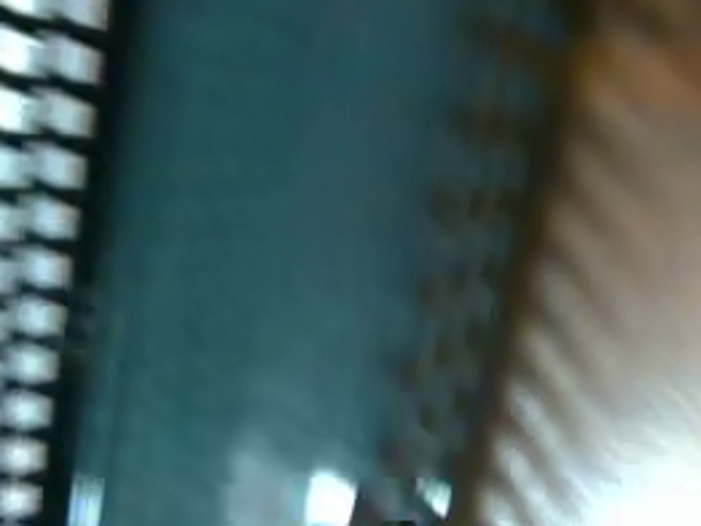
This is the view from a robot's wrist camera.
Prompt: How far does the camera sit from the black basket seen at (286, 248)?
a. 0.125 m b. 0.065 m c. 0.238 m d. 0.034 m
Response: c

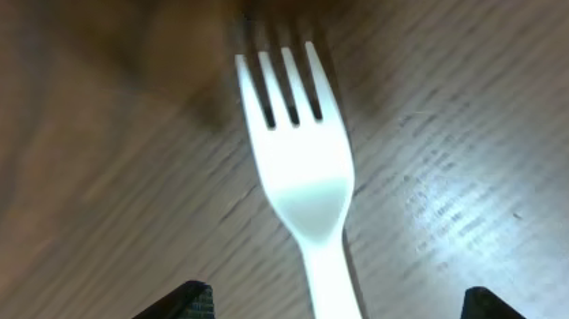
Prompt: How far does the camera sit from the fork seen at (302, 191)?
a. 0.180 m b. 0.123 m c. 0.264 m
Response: b

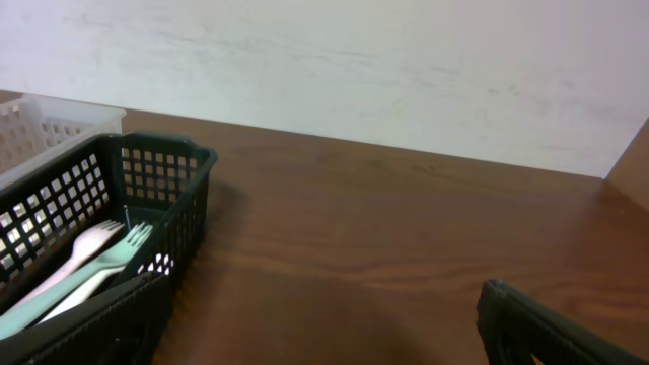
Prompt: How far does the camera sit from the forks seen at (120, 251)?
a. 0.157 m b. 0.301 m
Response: b

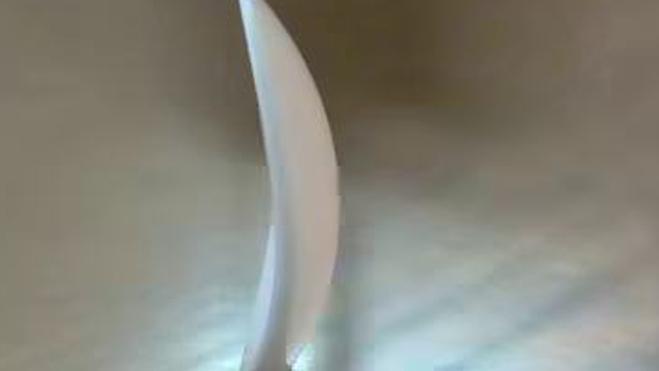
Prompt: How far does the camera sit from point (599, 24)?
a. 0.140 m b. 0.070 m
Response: a

